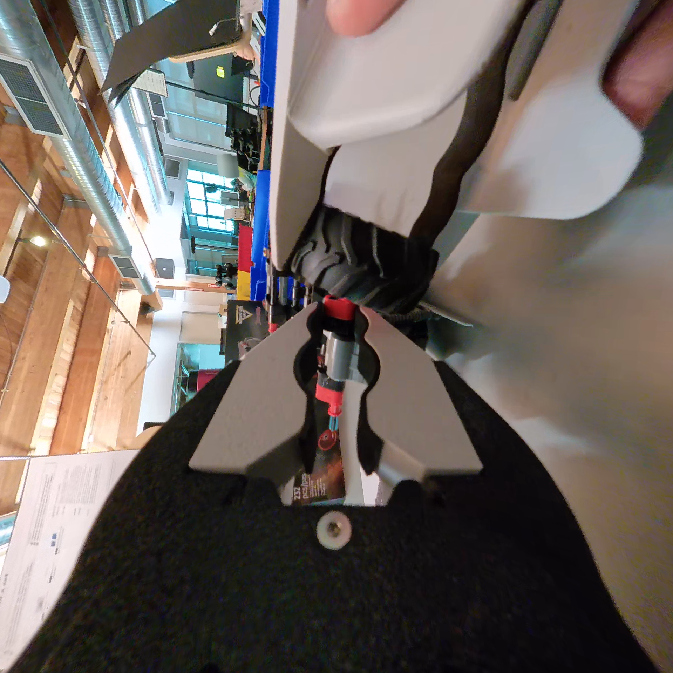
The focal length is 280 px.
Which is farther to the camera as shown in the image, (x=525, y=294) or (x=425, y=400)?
(x=525, y=294)

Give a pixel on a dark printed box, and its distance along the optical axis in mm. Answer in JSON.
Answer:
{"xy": [247, 327], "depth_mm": 385}

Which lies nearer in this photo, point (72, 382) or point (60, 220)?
point (60, 220)

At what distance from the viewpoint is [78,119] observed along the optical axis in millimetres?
3074

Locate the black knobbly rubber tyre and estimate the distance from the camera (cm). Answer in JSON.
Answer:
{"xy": [360, 265], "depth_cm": 8.4}

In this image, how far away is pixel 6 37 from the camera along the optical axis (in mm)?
2282

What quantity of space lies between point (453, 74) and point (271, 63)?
1.524 feet

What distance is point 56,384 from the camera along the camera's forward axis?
425.5 cm

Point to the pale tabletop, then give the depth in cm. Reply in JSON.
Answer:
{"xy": [564, 400], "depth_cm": 11.2}

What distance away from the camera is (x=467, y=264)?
0.534ft

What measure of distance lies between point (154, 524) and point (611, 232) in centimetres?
15.7

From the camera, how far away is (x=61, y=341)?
382.5 centimetres

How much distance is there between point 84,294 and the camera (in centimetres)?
495.8

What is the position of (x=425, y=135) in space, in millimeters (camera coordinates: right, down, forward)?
(65, -147, 206)

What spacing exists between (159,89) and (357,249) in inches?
155.95

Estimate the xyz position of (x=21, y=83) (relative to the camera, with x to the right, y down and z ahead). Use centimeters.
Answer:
(-279.9, -224.9, 250.7)

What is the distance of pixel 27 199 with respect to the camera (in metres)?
3.12

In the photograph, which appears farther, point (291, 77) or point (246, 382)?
point (246, 382)

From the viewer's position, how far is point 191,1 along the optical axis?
82.6cm

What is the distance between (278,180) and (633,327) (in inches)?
4.82
